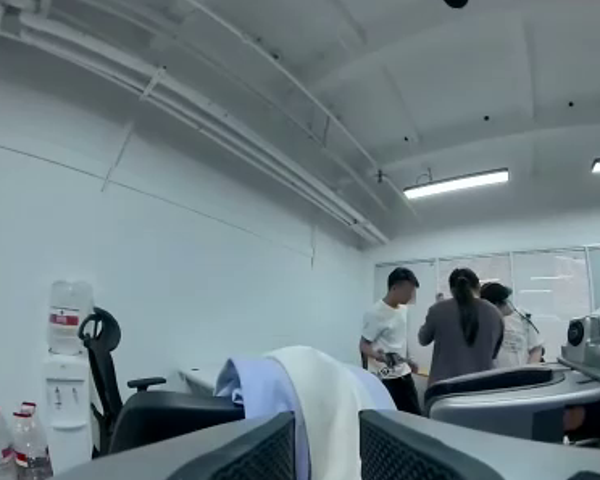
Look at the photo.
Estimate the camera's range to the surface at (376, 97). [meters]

Approximately 2.618 m

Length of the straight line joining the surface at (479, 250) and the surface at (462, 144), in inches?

Approximately 58.5 in

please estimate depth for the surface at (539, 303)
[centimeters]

Approximately 219.1 cm

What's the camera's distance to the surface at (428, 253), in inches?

Approximately 135.6 in

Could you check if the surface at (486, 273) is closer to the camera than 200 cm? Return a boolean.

False

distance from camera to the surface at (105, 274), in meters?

Approximately 1.524 m

